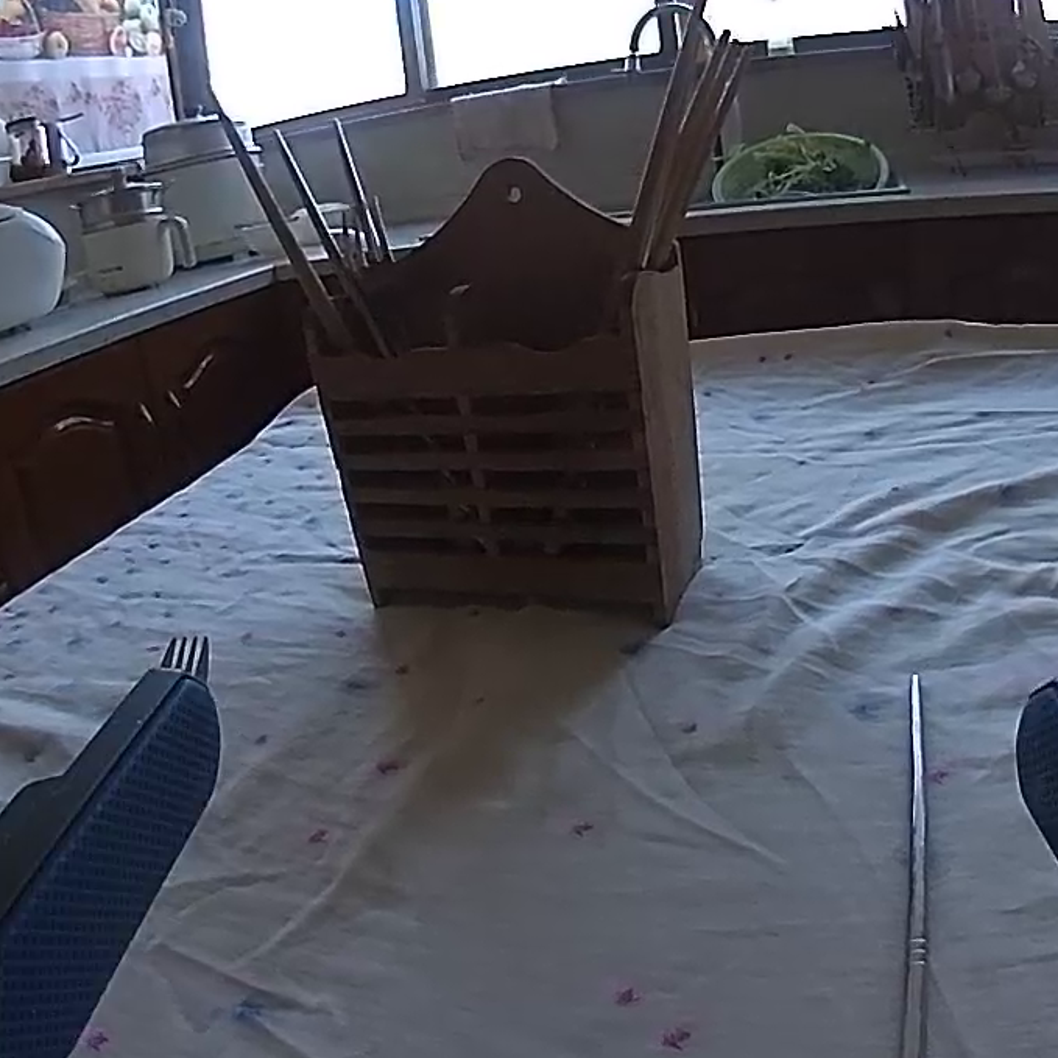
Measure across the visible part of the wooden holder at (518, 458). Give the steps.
Physical span: about 18.9 cm
Opposite edges: (487, 170), (517, 602)
Span in pixels = sqrt((517 - 487)^2 + (602 - 170)^2) = 433 px
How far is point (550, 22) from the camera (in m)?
2.118
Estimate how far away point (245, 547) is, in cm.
49.9
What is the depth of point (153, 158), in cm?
180.9
